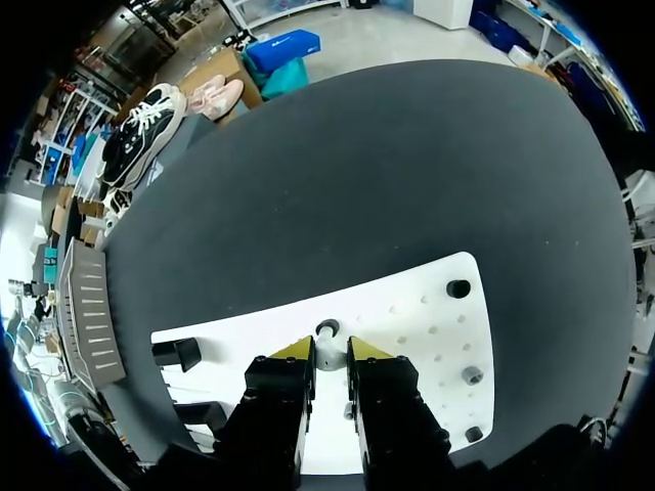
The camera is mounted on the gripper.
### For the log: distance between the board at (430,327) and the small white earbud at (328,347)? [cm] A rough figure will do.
From the board at (430,327) to the small white earbud at (328,347) it is 7 centimetres.

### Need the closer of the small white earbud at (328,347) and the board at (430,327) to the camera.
From the camera's viewpoint, the closer of the small white earbud at (328,347) and the board at (430,327) is the small white earbud.

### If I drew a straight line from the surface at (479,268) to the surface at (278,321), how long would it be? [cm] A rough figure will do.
The real-world distance between the surface at (479,268) and the surface at (278,321) is approximately 14 centimetres.

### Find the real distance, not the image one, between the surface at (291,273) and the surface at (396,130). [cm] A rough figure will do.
As the crow flies, the surface at (291,273) to the surface at (396,130) is 13 centimetres.

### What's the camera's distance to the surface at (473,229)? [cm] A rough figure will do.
Measured from the camera, the surface at (473,229) is 12 centimetres away.

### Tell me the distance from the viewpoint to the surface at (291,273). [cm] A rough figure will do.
Seen from the camera, the surface at (291,273) lies at a depth of 14 centimetres.

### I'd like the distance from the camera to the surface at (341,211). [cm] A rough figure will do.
The camera sees the surface at (341,211) at a depth of 14 centimetres.

